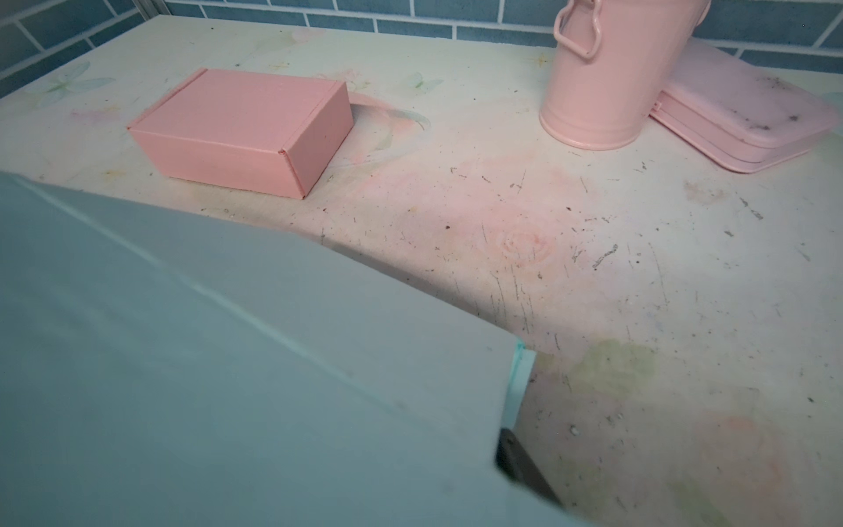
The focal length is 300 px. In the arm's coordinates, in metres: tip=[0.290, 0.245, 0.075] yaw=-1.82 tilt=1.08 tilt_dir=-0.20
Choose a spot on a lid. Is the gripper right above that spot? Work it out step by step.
Lid: pixel (768, 112)
Where the gripper would land: (437, 465)
Gap right in the picture ~ 0.265 m
Gap up in the picture ~ 0.218 m
Picture right, in the arm's axes = (cos(yaw), sin(yaw)) = (cos(-1.82), sin(-1.82)) = (-0.247, -0.969)
Picture up, in the arm's axes = (-sin(yaw), cos(yaw)) = (0.969, -0.247)
Move = gap right * picture right + gap up * picture up = 0.265 * (-0.247, -0.969) + 0.218 * (0.969, -0.247) = (0.146, -0.311) m
Target = tip + move = (0.290, 0.245) + (0.146, -0.311) = (0.436, -0.066) m
Length of the move = sqrt(0.146**2 + (-0.311)**2) = 0.344 m
Lined up (within 0.02 m)? 0.344 >= 0.02, so no
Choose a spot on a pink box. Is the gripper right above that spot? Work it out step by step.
Pink box: pixel (244, 130)
Where the gripper would land: (437, 465)
Gap right in the picture ~ -0.147 m
Gap up in the picture ~ 0.213 m
Picture right, in the arm's axes = (cos(yaw), sin(yaw)) = (cos(-1.82), sin(-1.82)) = (-0.247, -0.969)
Picture up, in the arm's axes = (-sin(yaw), cos(yaw)) = (0.969, -0.247)
Move = gap right * picture right + gap up * picture up = -0.147 * (-0.247, -0.969) + 0.213 * (0.969, -0.247) = (0.243, 0.090) m
Target = tip + move = (0.290, 0.245) + (0.243, 0.090) = (0.533, 0.335) m
Length of the move = sqrt(0.243**2 + 0.090**2) = 0.259 m
Lined up (within 0.02 m)? 0.259 >= 0.02, so no
